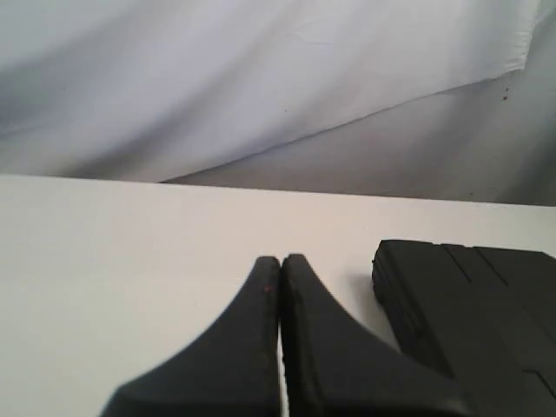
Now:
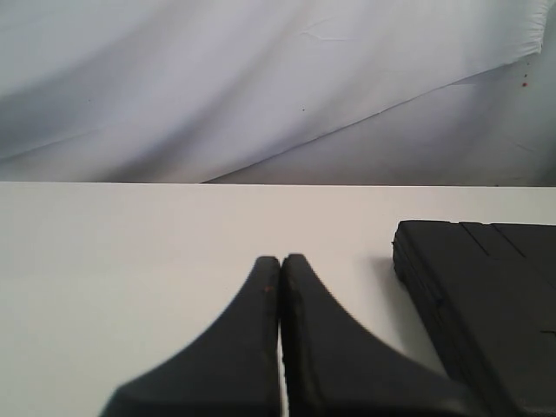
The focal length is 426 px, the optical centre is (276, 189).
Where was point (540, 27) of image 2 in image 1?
[526, 44]
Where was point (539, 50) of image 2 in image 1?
[522, 67]
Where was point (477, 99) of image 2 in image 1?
[459, 110]
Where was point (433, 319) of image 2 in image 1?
[410, 346]
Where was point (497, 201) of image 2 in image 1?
[474, 218]
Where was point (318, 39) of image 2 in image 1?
[307, 40]
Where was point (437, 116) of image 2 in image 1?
[419, 125]
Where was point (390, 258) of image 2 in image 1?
[369, 277]
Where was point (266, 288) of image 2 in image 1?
on the gripper
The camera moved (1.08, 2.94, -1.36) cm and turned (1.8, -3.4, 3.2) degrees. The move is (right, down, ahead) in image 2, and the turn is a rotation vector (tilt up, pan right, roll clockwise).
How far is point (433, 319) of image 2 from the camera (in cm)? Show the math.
In image 1: (410, 346)
Lens distortion: small
With the camera's turn undone = (410, 346) rotated by (-1.8, 3.4, -3.2) degrees = (449, 356)
Disparity in y = 356 - 319 = 37 px
Pixels from centre = 356 - 189 = 167 px
Depth = (focal length × move down - pixels from centre × move ahead) / disparity = (426 × 2.94 - 167 × (-1.36)) / 37 = (1252.44 - (-227.12)) / 37 = 1479.56 / 37 = 40.0 cm
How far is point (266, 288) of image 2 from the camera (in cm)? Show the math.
In image 1: it moves with the camera, so can't triangulate
Depth ≈ 9.5 cm
